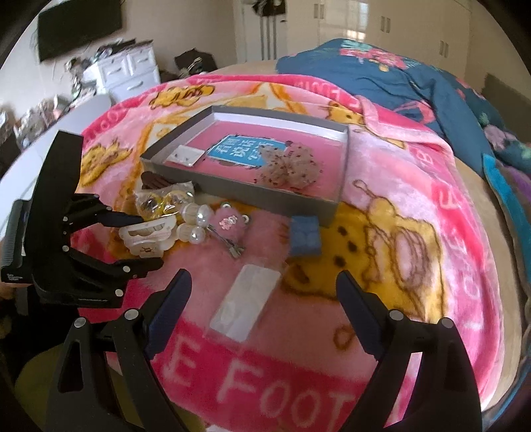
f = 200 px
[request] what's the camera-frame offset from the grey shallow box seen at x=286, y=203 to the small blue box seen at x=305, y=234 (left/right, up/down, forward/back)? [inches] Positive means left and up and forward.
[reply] [-0.6, -1.3, -1.1]
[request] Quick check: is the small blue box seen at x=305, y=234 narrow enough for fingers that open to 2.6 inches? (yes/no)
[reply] yes
